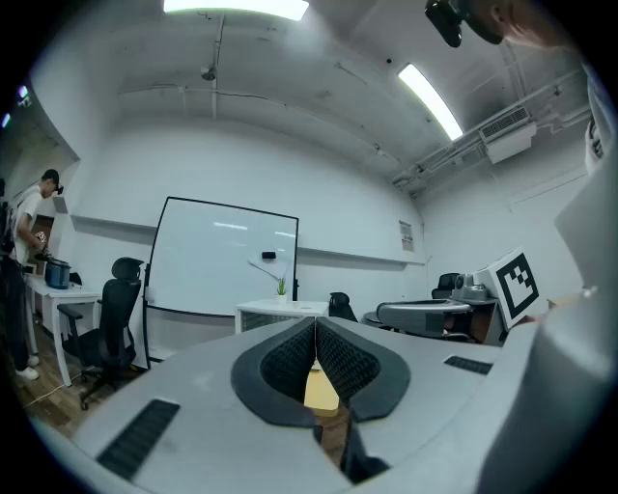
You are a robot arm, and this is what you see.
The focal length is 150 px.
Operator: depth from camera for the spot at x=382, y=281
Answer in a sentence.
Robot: In camera coordinates, the spot at x=382, y=281 has a depth of 2.0 m.
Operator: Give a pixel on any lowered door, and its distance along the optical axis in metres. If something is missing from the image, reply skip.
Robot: skip
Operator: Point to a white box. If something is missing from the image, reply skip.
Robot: x=280, y=309
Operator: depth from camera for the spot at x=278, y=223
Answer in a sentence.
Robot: Seen from the camera, the spot at x=278, y=223 lies at a depth of 1.3 m.
